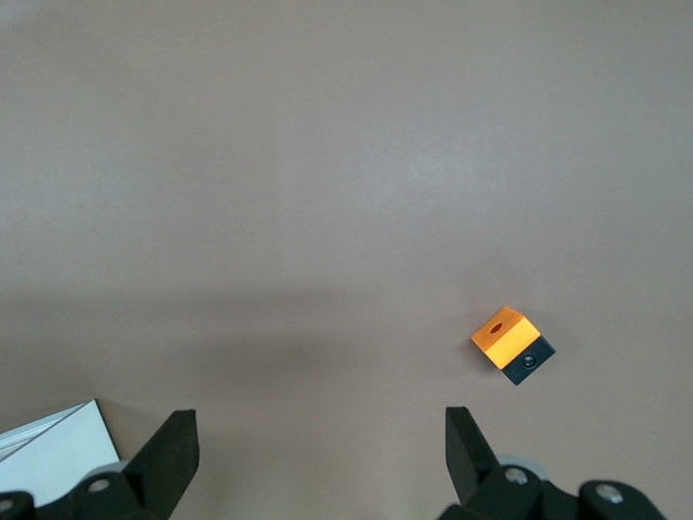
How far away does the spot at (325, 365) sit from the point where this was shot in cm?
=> 64.3 cm
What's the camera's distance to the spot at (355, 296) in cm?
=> 63.1 cm
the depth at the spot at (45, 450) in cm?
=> 54.5 cm
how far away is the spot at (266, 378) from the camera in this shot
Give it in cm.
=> 64.8 cm
